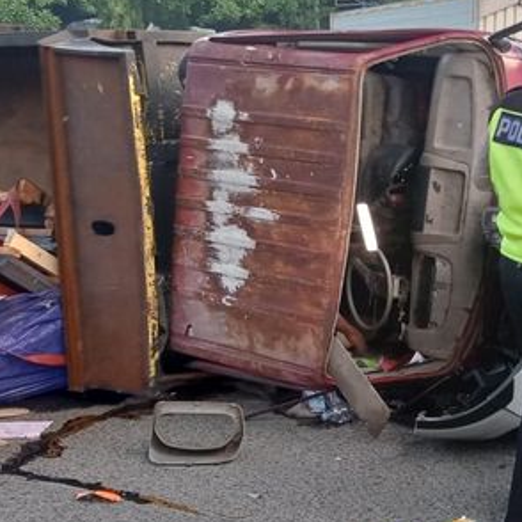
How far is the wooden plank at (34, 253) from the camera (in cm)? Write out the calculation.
Edge pixels: (5, 235), (58, 272)
Actual span ≈ 33.7 cm
Span in pixels = √((58 − 5)² + (272 − 235)²) = 65 px
Focal length ≈ 1110 px
Depth = focal length × actual span ÷ span in pixels = 1110 × 33.7 ÷ 65 = 575.5 cm
